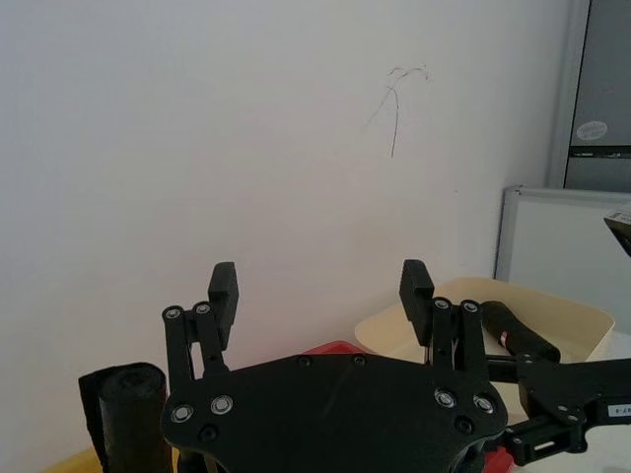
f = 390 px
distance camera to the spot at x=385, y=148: 62.3 centimeters.
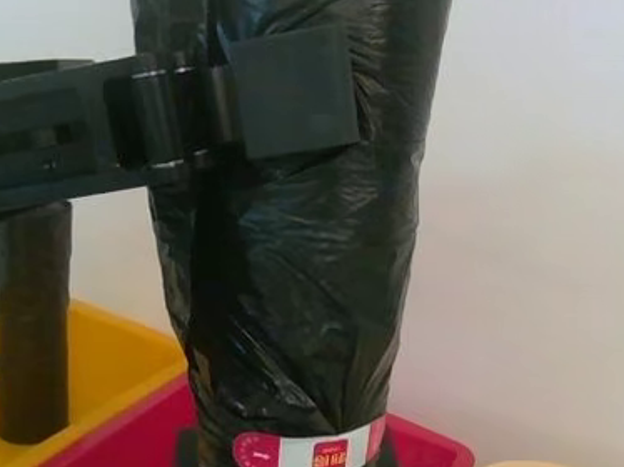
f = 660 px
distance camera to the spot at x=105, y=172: 10.4 centimeters.
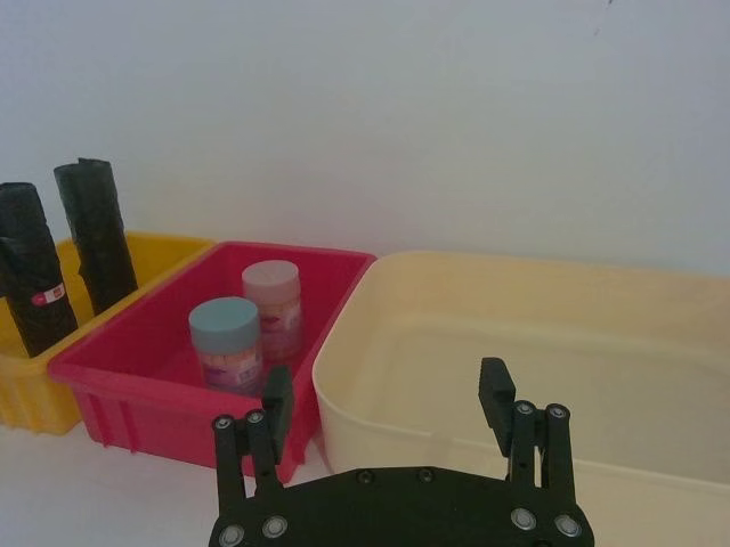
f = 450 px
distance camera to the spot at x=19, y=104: 54.3 centimeters.
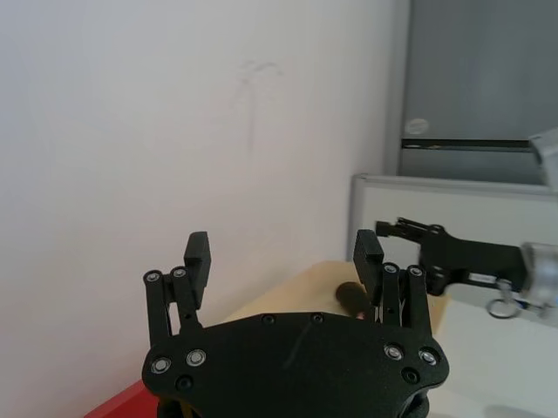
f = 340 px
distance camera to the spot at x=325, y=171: 83.6 centimeters.
